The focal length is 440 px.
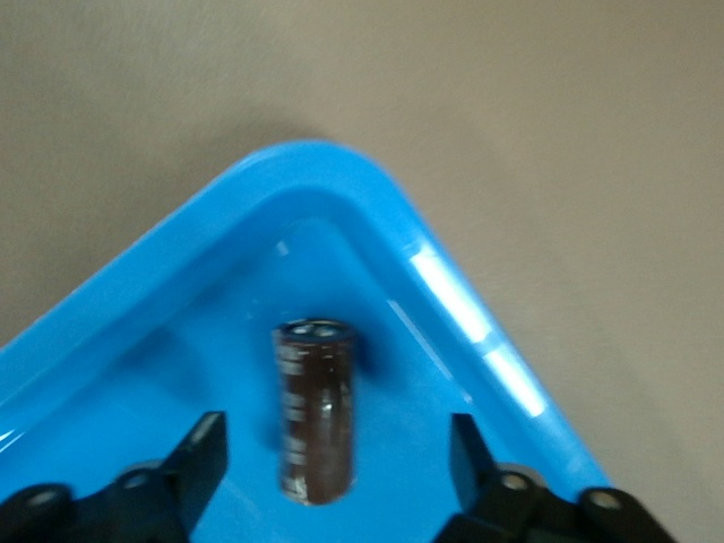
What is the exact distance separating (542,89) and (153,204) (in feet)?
0.484

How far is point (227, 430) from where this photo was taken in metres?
0.169

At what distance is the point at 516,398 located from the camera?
0.489ft

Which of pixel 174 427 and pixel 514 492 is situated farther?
pixel 174 427

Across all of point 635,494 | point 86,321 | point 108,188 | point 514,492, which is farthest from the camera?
point 635,494

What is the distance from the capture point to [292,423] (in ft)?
0.471

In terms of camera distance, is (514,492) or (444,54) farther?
(444,54)

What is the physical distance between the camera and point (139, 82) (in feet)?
0.483

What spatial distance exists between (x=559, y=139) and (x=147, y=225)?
0.155 metres

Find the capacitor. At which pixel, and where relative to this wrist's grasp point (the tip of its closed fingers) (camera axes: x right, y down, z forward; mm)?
(316, 410), offset (-6, -19, -23)

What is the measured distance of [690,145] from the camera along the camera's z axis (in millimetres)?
171

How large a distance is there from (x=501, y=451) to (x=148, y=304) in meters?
0.151

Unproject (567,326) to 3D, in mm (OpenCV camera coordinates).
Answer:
(83, 21, 180)

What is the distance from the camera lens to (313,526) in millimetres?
182

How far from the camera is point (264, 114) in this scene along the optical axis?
15.3 cm

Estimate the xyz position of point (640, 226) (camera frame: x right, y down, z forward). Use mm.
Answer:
(111, -20, 176)

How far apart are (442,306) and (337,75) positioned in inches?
3.47

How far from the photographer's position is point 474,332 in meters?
0.143
